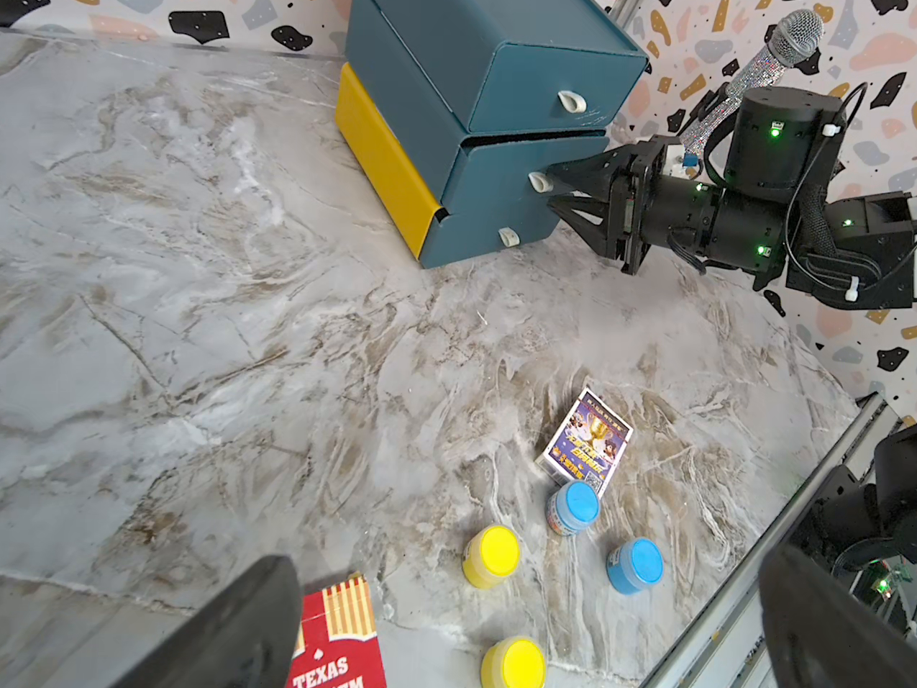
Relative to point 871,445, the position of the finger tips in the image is lower.
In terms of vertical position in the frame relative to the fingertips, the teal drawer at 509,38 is further up.
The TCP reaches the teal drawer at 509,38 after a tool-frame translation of 0.013 m to the left, 0.088 m up and 0.308 m forward.
